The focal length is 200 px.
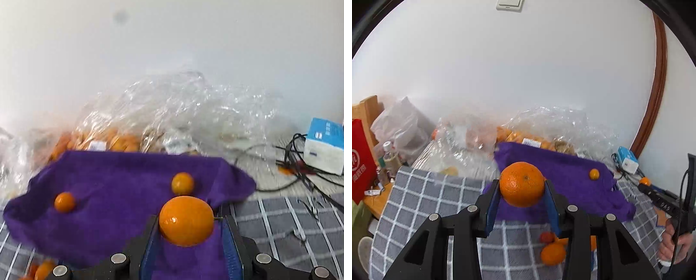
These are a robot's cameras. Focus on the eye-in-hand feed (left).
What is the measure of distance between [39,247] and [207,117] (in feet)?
1.195

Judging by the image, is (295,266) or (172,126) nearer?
(295,266)

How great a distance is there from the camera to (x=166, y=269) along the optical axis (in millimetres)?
183

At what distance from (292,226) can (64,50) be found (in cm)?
60.4

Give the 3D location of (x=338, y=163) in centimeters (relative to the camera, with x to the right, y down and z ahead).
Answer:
(30.3, 3.0, 27.0)

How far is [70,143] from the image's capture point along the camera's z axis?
44.5cm

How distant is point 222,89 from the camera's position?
14.33 inches

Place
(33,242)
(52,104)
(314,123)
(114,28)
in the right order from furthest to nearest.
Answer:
(52,104)
(114,28)
(314,123)
(33,242)

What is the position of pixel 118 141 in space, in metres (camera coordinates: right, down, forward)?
(-0.111, 0.002, 0.404)

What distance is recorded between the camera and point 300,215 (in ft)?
0.710

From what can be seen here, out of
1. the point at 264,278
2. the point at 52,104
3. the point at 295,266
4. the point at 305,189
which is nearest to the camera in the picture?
the point at 264,278

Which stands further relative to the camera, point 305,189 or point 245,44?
point 245,44

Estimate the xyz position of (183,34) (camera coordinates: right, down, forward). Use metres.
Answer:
(0.020, -0.232, 0.389)

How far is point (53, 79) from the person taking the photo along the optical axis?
1.539ft

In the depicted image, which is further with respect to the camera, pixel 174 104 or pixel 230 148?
pixel 174 104

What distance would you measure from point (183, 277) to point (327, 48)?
1.766 feet

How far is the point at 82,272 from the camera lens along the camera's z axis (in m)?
0.066

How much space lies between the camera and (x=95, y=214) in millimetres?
268

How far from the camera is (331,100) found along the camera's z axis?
0.384m

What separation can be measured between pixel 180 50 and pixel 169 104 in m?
0.123

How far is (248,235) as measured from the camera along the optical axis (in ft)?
0.700

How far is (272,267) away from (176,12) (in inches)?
17.81

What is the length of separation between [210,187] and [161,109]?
0.208 m
